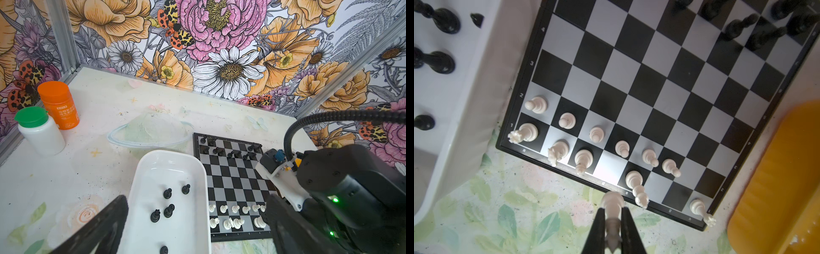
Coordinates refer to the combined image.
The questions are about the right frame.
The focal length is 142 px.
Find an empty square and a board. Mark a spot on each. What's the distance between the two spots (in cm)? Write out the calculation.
Empty square: at (608, 167), depth ≈ 16.7 cm
Board: at (655, 92), depth ≈ 15.6 cm
Offset across the image ≈ 9.5 cm
Depth offset = 16.7 − 15.6 = 1.1 cm
Straight-line distance = √(offset across the image² + depth offset²) = √(9.5² + 1.1²) = 9.6 cm
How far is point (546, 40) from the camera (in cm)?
14.0
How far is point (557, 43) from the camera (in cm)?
14.1
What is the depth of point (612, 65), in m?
0.148
